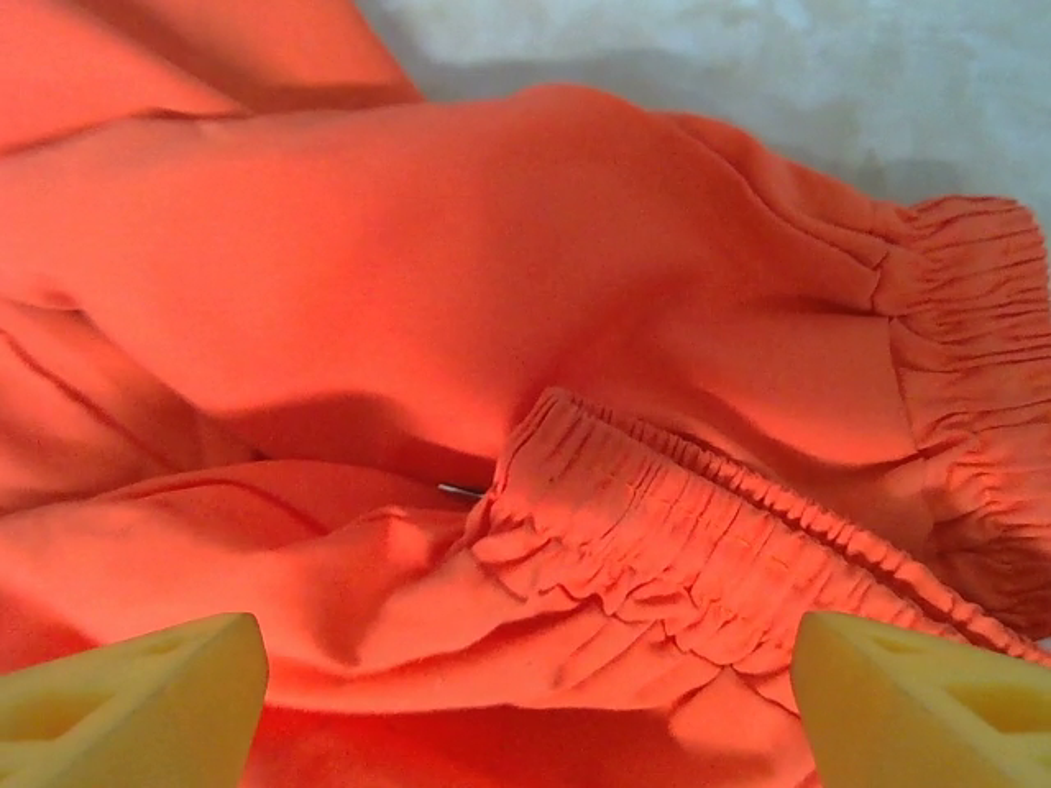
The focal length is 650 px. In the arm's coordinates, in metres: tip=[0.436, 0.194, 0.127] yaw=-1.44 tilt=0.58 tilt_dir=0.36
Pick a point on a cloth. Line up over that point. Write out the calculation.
Cloth: pixel (739, 393)
Going straight down, the gripper lands at: (564, 582)
Error right in the image ≈ 0.045 m
Error up in the image ≈ 0.046 m
Image right, in the arm's axes = (cos(yaw), sin(yaw)) = (cos(-1.44), sin(-1.44)) = (0.130, -0.991)
Image up, in the arm's axes = (-sin(yaw), cos(yaw)) = (0.991, 0.130)
Move = error right · image right + error up · image up = 0.045 · (0.130, -0.991) + 0.046 · (0.991, 0.130) = (0.051, -0.039) m
Target = tip + move = (0.436, 0.194) + (0.051, -0.039) = (0.487, 0.155) m
Distance to move = √(0.051² + (-0.039)²) = 0.064 m
Already lined up (within 0.02 m)? 0.064 ≥ 0.02, so no
